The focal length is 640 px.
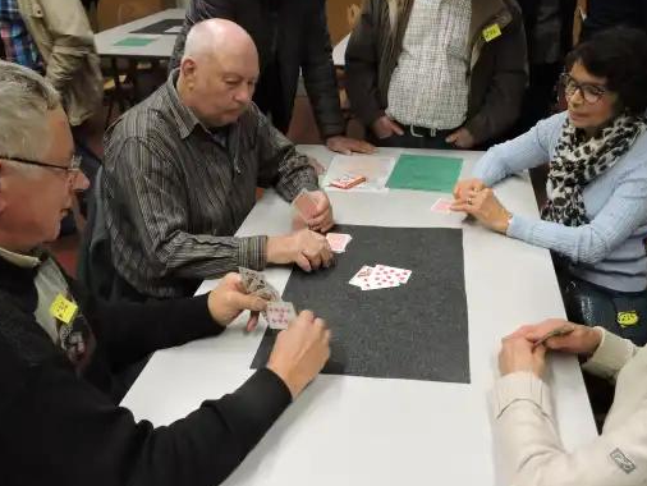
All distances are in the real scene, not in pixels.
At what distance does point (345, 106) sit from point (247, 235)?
2.57 meters

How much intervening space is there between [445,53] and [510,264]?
109 cm

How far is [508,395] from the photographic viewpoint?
1.10 meters

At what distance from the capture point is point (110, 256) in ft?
5.79

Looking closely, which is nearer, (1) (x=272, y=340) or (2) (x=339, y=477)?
(2) (x=339, y=477)

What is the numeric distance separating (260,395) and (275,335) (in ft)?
0.96

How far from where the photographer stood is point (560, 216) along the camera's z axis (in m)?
1.93

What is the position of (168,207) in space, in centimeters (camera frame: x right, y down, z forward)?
(-39, -9, 164)

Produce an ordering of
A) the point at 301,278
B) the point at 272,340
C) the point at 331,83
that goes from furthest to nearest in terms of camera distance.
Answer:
the point at 331,83
the point at 301,278
the point at 272,340

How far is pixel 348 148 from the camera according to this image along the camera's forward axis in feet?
8.11

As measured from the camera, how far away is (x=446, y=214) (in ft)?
6.34

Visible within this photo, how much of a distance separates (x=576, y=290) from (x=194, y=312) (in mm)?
1182

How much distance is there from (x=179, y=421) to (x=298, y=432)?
0.21 m

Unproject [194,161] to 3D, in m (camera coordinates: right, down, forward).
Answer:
(-0.35, -0.22, 1.76)

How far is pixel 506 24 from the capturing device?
2.37 m

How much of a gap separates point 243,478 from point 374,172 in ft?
4.66

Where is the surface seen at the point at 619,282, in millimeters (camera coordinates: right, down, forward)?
(881, 116, 1864)

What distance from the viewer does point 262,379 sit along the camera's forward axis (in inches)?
44.1

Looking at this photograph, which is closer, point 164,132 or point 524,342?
point 524,342

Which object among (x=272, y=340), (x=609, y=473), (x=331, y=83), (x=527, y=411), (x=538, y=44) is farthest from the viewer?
(x=538, y=44)

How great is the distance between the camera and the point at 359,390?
1.20 m

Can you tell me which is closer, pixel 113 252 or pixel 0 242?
pixel 0 242

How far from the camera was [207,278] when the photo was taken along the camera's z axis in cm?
163
